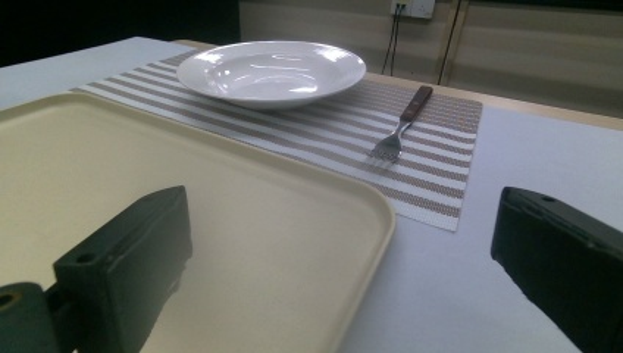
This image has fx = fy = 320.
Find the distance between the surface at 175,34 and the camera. 1131 millimeters, roughly.
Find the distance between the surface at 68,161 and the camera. 257 millimeters, roughly.
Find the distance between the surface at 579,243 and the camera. 65 millimeters, roughly.
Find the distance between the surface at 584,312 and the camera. 66 millimeters, roughly.
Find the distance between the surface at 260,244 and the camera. 188 millimeters, roughly.
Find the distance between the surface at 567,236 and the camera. 68 millimeters, roughly.
